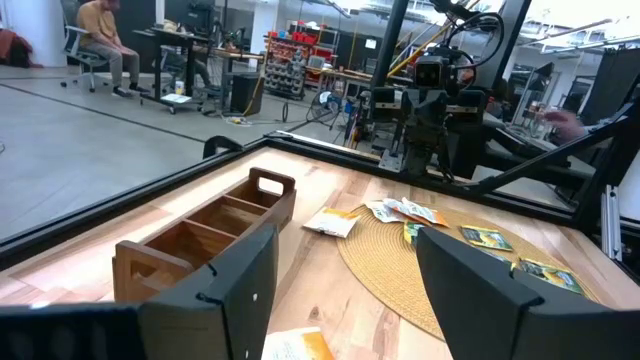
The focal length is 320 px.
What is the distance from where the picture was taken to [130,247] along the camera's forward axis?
286 millimetres

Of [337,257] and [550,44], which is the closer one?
[337,257]

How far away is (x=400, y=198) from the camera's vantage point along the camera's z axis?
69.2cm

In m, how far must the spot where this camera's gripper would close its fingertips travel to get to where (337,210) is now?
0.484

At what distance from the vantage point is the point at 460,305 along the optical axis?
0.262 feet

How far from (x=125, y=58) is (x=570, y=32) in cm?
530.1

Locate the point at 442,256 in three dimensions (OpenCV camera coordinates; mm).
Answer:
(33, 20, 88)

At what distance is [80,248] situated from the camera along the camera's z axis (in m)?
0.400

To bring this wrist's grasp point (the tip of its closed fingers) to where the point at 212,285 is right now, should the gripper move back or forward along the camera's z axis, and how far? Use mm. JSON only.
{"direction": "back", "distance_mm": 45}

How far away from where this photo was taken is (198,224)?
361mm

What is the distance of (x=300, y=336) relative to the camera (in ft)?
1.099

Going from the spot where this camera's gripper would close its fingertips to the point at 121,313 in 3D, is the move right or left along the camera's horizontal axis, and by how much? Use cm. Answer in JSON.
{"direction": "left", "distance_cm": 3.2}

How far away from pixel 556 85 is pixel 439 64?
447.8 cm

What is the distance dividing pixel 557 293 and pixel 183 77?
457.6cm

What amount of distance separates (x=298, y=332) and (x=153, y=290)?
0.487 feet

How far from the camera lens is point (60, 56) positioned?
4.038 meters

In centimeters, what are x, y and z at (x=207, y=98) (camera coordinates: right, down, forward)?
(-152.2, -111.0, 425.5)

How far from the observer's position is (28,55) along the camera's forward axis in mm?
3936

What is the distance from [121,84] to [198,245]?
4.485 metres

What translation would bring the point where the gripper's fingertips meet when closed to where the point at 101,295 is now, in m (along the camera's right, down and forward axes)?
(-0.250, 0.103, 0.237)

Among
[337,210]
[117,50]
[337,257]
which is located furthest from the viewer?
[117,50]

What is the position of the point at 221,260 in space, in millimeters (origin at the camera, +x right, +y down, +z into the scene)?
(-24, 19, 77)

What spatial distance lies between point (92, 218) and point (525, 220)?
820 mm

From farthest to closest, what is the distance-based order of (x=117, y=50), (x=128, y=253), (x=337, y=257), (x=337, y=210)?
(x=117, y=50) → (x=337, y=210) → (x=337, y=257) → (x=128, y=253)

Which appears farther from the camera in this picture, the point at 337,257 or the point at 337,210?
the point at 337,210

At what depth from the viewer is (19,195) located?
6.091 ft

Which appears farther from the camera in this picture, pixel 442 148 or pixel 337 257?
pixel 442 148
